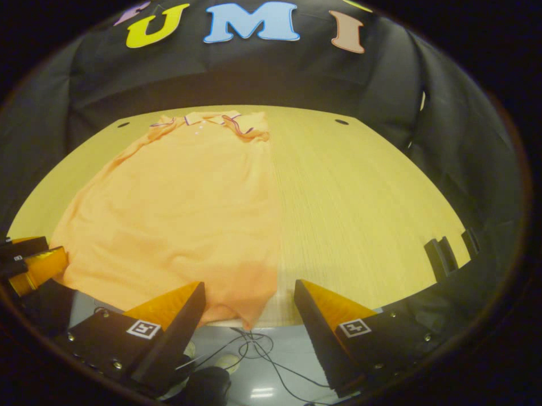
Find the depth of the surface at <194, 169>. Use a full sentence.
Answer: As far as I can tell, the surface at <194, 169> is 10.3 inches from the camera.
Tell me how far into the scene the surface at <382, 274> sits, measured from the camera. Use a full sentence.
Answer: From the viewpoint of this photo, the surface at <382, 274> is 6.5 inches away.
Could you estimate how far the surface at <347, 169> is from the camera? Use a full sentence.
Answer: The estimated depth of the surface at <347, 169> from the camera is 12.2 inches.
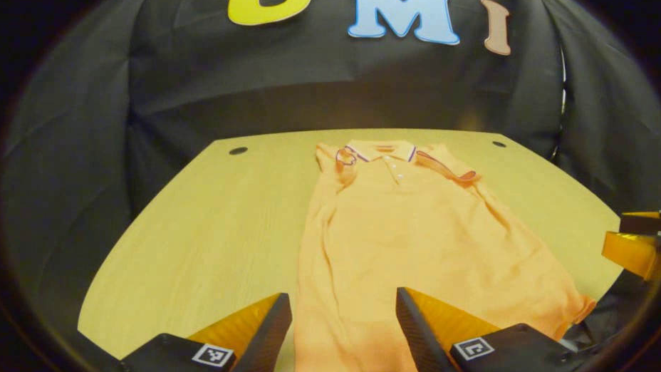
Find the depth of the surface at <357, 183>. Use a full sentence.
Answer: As far as I can tell, the surface at <357, 183> is 17.4 inches from the camera.
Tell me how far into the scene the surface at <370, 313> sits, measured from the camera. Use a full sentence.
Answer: From the viewpoint of this photo, the surface at <370, 313> is 8.1 inches away.
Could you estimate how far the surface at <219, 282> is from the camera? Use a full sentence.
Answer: The estimated depth of the surface at <219, 282> from the camera is 9.4 inches.
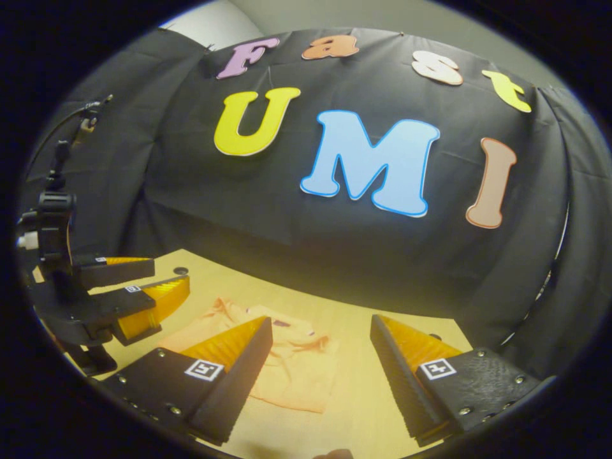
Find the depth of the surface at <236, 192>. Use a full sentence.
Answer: As far as I can tell, the surface at <236, 192> is 23.5 inches from the camera.
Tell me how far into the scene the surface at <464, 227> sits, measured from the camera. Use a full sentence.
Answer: From the viewpoint of this photo, the surface at <464, 227> is 16.7 inches away.
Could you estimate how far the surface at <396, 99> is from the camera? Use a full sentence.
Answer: The estimated depth of the surface at <396, 99> from the camera is 16.6 inches.
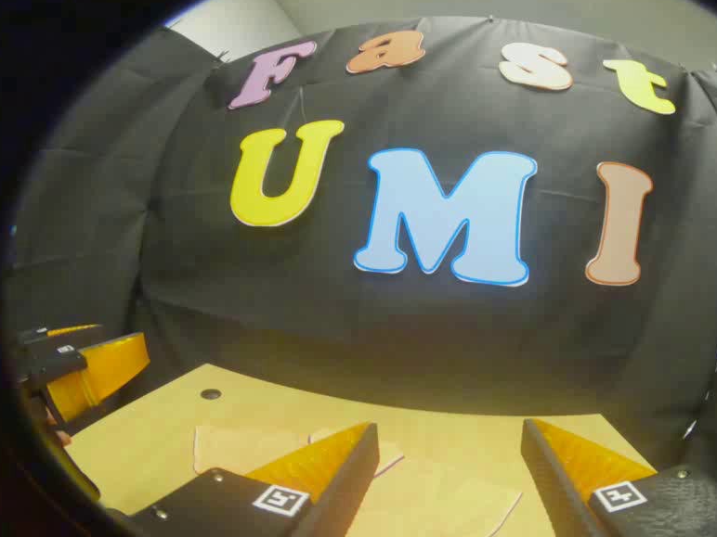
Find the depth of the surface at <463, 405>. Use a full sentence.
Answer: As far as I can tell, the surface at <463, 405> is 21.5 inches from the camera.
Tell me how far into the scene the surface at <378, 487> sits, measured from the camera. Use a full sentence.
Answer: From the viewpoint of this photo, the surface at <378, 487> is 12.8 inches away.
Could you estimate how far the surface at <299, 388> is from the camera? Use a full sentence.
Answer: The estimated depth of the surface at <299, 388> from the camera is 25.8 inches.
